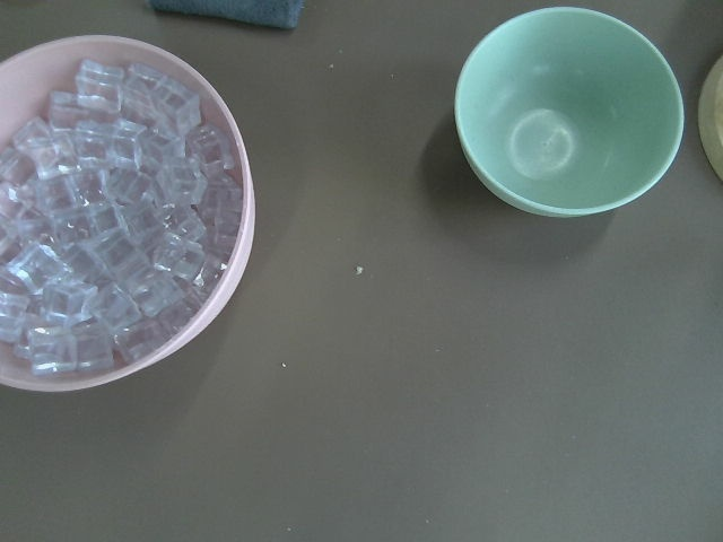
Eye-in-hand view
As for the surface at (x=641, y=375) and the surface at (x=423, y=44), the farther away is the surface at (x=423, y=44).
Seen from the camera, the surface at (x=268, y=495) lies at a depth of 34 cm.
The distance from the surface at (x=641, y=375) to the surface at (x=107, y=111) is 38 cm.
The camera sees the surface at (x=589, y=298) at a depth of 35 cm.
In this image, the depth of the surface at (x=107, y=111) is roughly 33 cm.
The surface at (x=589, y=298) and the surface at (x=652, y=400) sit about 7 cm from each other.
